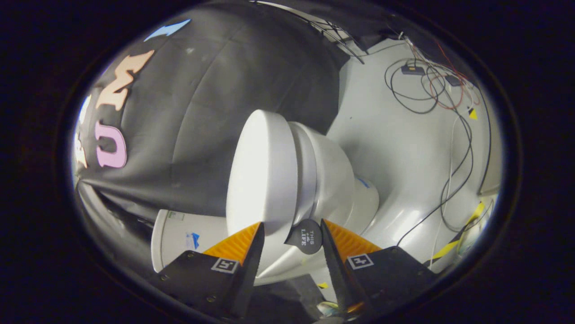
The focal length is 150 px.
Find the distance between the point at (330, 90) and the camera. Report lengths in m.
It's roughly 0.589 m from the lens.

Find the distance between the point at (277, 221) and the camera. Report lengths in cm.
Roughly 13.9 cm.

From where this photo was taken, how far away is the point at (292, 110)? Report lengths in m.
Approximately 0.605 m.

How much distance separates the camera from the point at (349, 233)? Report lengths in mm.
It's about 105 mm away.

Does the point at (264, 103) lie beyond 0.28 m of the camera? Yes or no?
Yes.

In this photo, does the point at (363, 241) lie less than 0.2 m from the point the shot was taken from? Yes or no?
Yes.

